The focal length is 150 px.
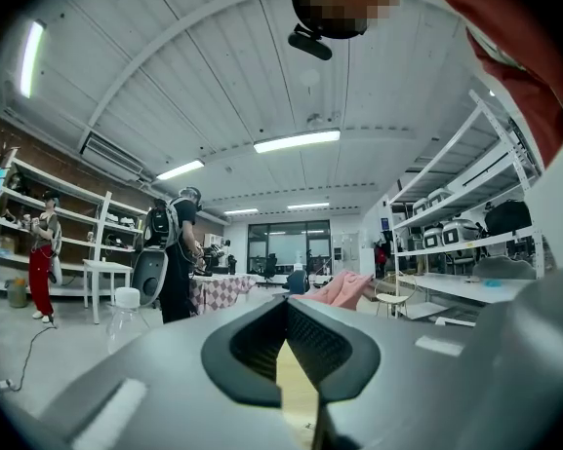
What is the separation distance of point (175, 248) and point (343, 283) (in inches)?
63.54

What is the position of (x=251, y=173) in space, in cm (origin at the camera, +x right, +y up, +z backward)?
(-68.1, 115.9, -317.8)

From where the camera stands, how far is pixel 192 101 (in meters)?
1.369

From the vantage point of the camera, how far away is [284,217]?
5201mm

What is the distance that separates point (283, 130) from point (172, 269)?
7.464ft

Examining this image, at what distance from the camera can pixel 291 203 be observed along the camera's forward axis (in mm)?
4645

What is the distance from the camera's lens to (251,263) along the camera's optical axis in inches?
199.32

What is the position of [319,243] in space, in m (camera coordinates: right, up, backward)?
(1.303, -0.619, -4.916)

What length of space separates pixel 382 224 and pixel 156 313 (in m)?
6.723

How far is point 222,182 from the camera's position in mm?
3515

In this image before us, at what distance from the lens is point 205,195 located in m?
4.192

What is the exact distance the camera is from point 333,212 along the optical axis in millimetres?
4967

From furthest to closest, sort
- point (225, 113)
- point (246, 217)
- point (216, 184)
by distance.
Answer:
point (246, 217), point (216, 184), point (225, 113)

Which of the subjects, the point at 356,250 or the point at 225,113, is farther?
the point at 356,250

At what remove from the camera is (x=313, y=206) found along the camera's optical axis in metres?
4.258

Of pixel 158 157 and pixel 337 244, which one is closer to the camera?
pixel 158 157

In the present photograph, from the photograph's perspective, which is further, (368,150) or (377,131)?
(368,150)

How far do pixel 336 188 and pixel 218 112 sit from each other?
3253 mm

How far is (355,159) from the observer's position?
2.601 meters

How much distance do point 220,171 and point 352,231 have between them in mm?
4511

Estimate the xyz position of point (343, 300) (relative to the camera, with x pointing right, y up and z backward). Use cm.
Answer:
(45.1, -54.6, -94.4)

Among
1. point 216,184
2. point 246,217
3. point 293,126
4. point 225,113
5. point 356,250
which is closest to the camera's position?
point 225,113

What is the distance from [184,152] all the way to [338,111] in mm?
2648
